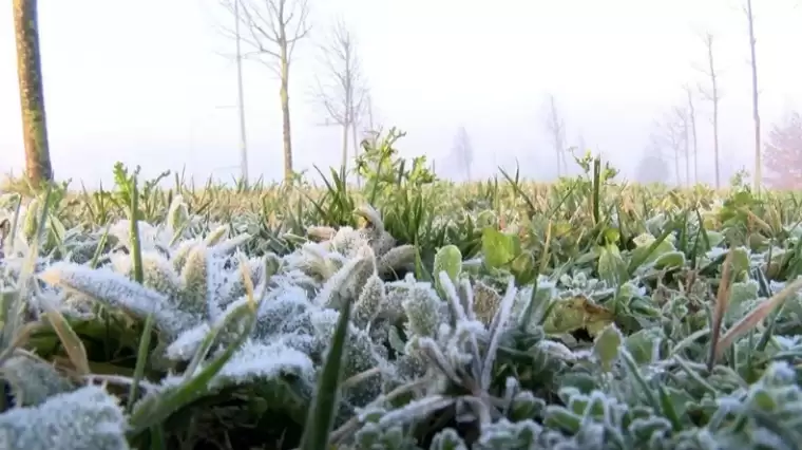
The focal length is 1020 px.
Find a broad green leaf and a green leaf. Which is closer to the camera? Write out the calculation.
Broad green leaf: at (608, 347), depth ≈ 34.3 cm
Green leaf: at (447, 263), depth ≈ 46.2 cm
Comparison: 34.3 < 46.2
Closer: broad green leaf
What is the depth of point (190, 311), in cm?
37.0
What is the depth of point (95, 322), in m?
0.372
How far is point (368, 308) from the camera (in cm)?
40.4
